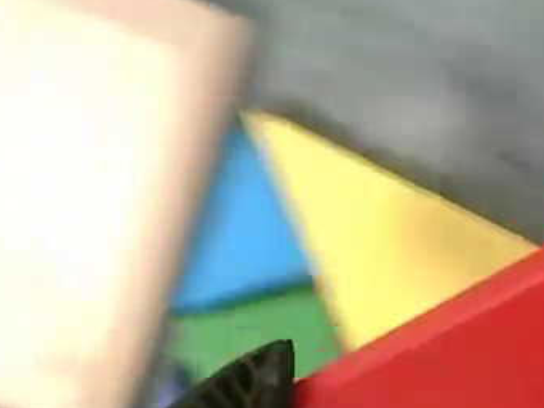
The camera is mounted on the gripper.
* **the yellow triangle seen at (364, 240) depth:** 0.16m
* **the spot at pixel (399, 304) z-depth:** 0.17m
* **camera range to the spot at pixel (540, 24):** 0.15m
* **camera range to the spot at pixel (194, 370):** 0.18m
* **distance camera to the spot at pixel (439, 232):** 0.16m
